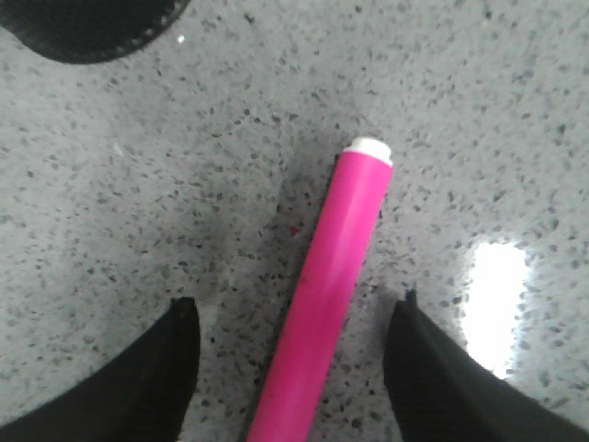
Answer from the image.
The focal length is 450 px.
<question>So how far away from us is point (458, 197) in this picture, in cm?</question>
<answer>13.5 centimetres</answer>
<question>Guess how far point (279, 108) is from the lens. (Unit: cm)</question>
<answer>14.8 centimetres</answer>
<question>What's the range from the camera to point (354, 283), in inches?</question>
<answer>5.0 inches</answer>
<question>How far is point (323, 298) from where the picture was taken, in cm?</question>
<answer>12.1 centimetres</answer>
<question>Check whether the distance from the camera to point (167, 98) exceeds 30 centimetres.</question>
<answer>No</answer>
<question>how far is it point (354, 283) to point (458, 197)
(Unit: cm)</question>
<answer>4.1 centimetres</answer>
